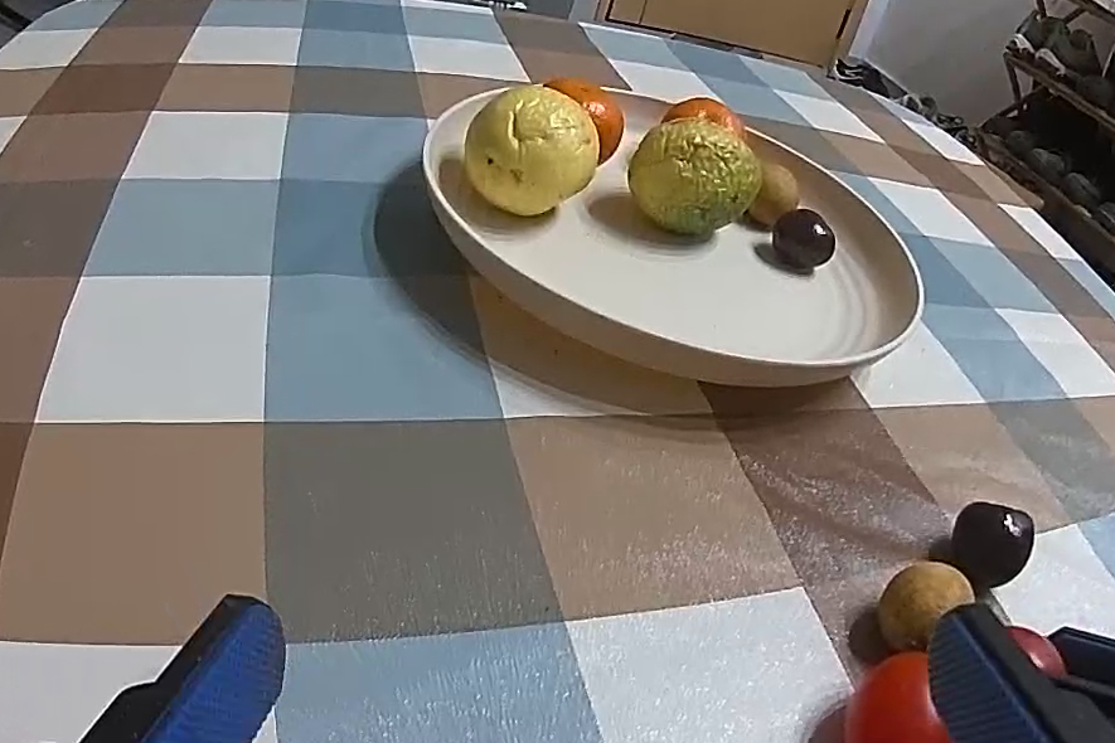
From where the picture was taken, the plate at <704, 309> is about 10.8 inches away.
From where the picture was taken, the yellow wrinkled fruit at <531, 144> is about 10.1 inches away.
The width across the yellow wrinkled fruit at <531, 144> works out to 1.9 inches.
